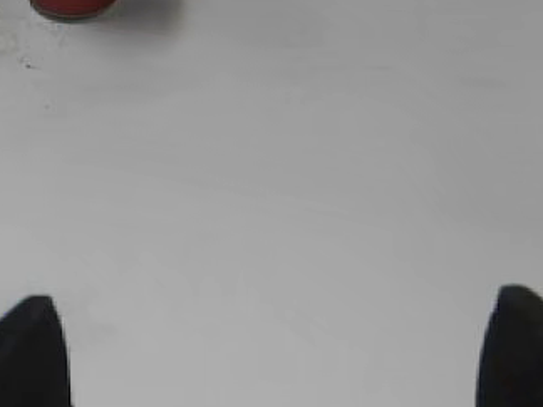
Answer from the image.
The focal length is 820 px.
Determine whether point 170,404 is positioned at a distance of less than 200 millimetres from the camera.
no
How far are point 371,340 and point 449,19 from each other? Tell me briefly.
The Euclidean distance from point 371,340 to point 449,19 measures 224 millimetres.
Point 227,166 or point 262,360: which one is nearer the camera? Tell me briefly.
In the comparison between point 227,166 and point 262,360, the closer to the camera is point 262,360.
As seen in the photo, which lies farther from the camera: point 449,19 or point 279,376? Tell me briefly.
Of point 449,19 and point 279,376, the one with the larger depth is point 449,19.
